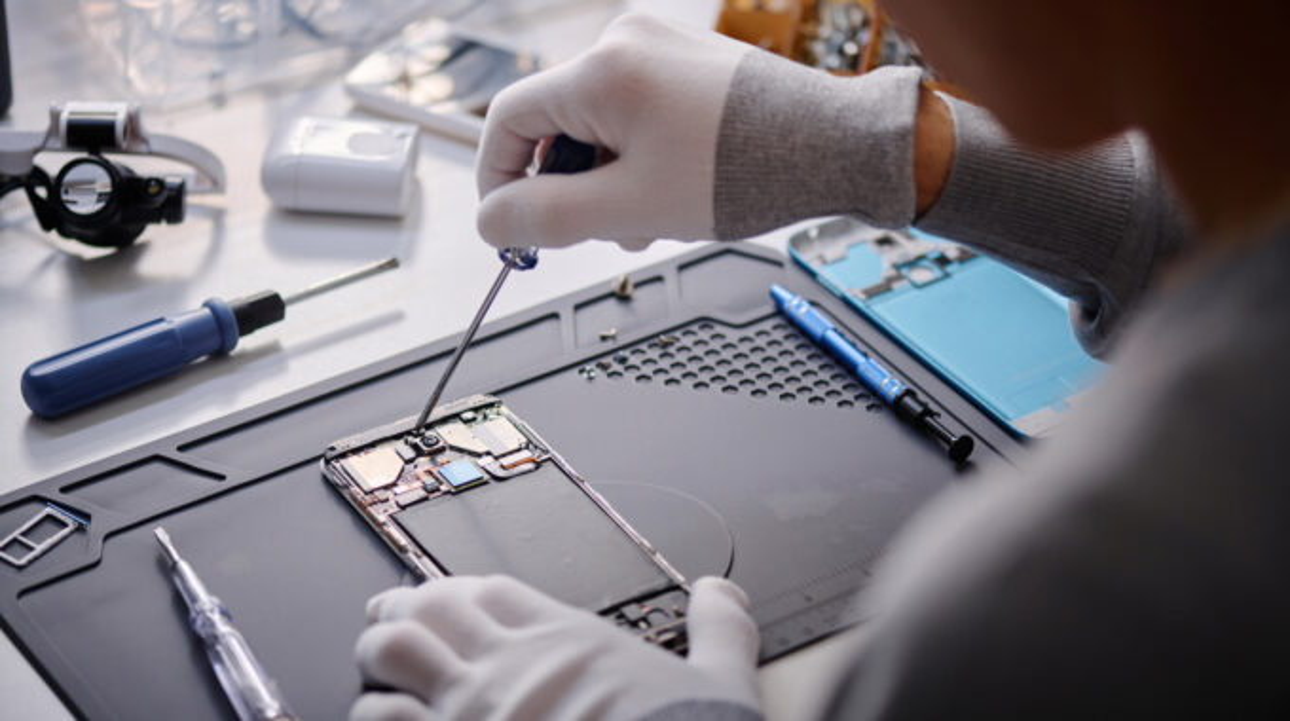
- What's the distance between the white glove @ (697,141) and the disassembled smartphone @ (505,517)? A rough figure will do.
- 7 in
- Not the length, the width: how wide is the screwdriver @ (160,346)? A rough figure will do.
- 1 in
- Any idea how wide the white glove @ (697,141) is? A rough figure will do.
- 3 in
